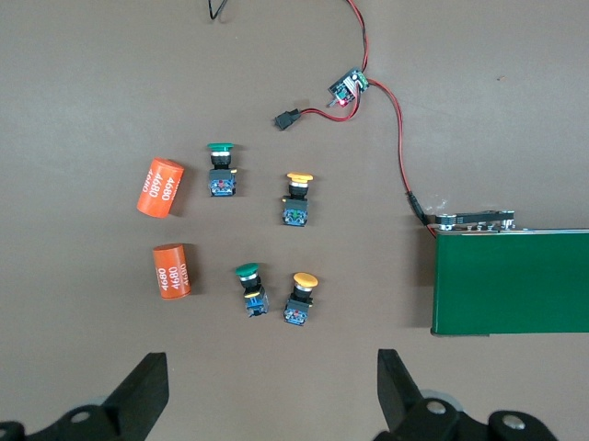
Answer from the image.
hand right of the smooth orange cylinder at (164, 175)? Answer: yes
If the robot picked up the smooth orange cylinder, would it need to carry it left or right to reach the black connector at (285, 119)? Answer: right
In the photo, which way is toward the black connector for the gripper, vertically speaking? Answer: up
